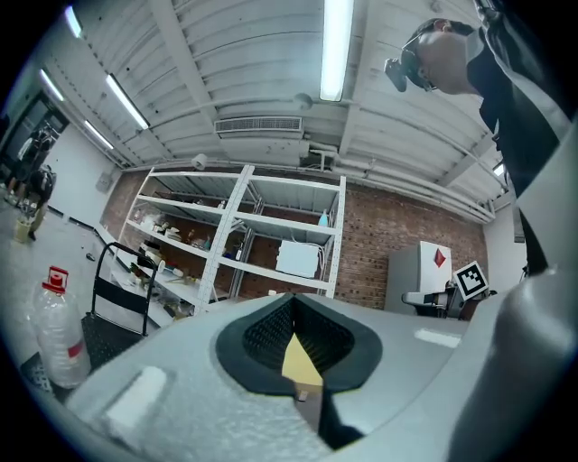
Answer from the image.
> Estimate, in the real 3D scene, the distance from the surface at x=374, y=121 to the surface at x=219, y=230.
2.11 metres
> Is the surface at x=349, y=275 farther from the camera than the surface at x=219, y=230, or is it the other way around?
The surface at x=349, y=275
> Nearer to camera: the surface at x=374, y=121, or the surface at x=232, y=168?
The surface at x=374, y=121
